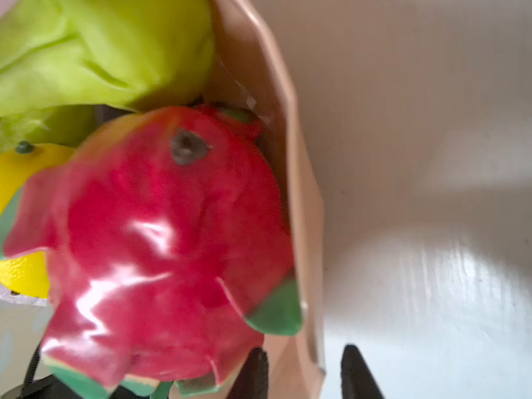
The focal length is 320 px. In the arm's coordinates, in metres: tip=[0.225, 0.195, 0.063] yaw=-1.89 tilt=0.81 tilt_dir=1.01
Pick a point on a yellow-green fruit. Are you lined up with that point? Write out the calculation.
Yellow-green fruit: pixel (61, 124)
Where the gripper would land if it went straight down: (392, 284)
Error right in the image ≈ -0.120 m
Error up in the image ≈ 0.057 m
Image right, in the arm's axes = (cos(yaw), sin(yaw)) = (cos(-1.89), sin(-1.89)) = (-0.314, -0.949)
Image up, in the arm's axes = (-sin(yaw), cos(yaw)) = (0.949, -0.314)
Move = error right × image right + error up × image up = -0.120 × (-0.314, -0.949) + 0.057 × (0.949, -0.314) = (0.092, 0.096) m
New position = tip + move = (0.225, 0.195) + (0.092, 0.096) = (0.317, 0.291) m
Length of the move = √(0.092² + 0.096²) = 0.133 m
Lined up (within 0.02 m)? 0.133 ≥ 0.02, so no
